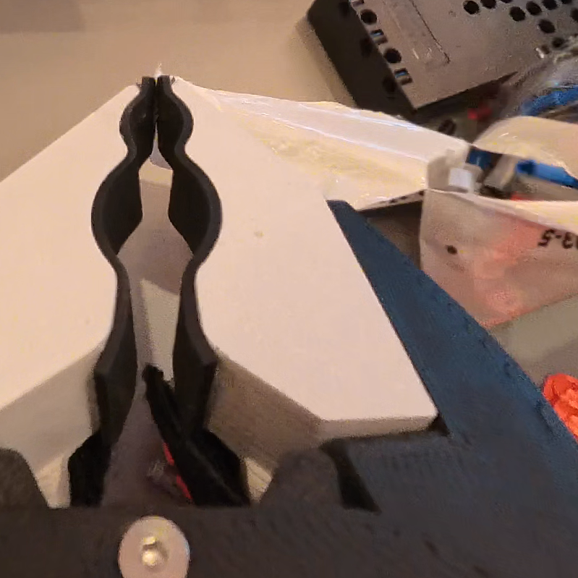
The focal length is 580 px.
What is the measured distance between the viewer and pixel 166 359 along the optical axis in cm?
17.8

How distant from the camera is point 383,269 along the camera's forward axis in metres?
0.089

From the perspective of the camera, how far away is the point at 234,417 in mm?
75

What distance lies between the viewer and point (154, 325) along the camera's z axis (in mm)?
178

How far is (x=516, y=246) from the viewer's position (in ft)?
0.514

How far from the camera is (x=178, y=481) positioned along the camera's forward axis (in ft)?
0.558

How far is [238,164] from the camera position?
0.102m

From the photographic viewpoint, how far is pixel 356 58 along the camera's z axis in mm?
204

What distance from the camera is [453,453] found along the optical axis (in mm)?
71
